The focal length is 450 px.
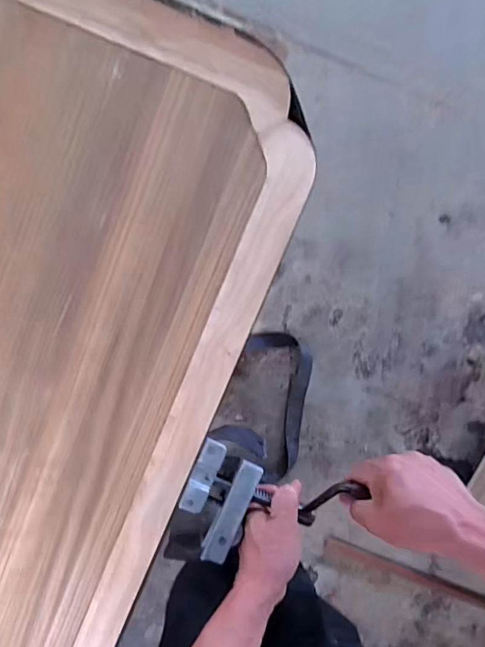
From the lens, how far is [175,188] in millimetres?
495

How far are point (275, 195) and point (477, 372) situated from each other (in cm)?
104.5

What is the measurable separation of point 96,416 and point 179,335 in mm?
125

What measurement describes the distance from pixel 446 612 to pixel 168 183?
1409mm

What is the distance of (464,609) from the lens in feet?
4.075

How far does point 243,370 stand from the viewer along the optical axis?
126.8 cm

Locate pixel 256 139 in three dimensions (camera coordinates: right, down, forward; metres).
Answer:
(0.005, -0.162, 0.508)

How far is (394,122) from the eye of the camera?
1290 millimetres

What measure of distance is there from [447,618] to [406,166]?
1234 mm

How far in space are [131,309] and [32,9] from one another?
11.41 inches

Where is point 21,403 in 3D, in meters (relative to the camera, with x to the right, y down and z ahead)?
(-0.241, 0.090, 0.455)

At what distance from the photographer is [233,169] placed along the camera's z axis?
504mm

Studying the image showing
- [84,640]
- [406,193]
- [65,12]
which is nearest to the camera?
[84,640]

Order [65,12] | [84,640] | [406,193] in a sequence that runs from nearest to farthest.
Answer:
[84,640]
[65,12]
[406,193]

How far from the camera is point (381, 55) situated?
4.333ft

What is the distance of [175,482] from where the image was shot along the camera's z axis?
46.0cm

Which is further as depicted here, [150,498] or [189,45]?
[189,45]

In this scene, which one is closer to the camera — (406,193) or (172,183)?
(172,183)

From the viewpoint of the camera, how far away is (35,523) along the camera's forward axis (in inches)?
17.34

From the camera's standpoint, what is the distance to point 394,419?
1.292 meters

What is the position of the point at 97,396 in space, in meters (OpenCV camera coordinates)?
(-0.159, 0.083, 0.465)

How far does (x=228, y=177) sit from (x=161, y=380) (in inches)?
8.29
